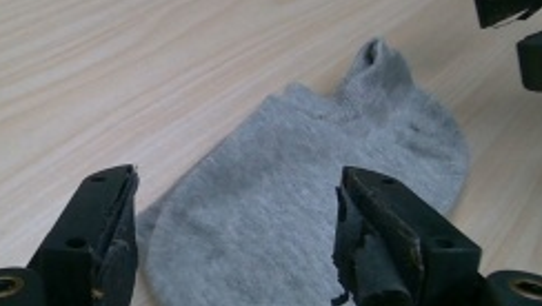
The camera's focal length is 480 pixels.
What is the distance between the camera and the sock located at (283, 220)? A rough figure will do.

Its depth is about 18 cm.

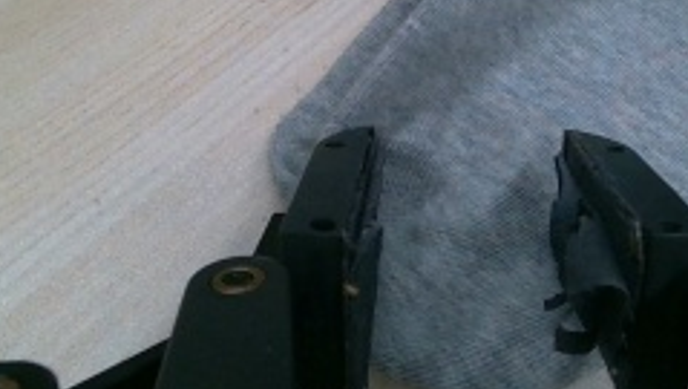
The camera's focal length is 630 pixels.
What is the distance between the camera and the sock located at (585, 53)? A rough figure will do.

Its depth is about 11 cm.

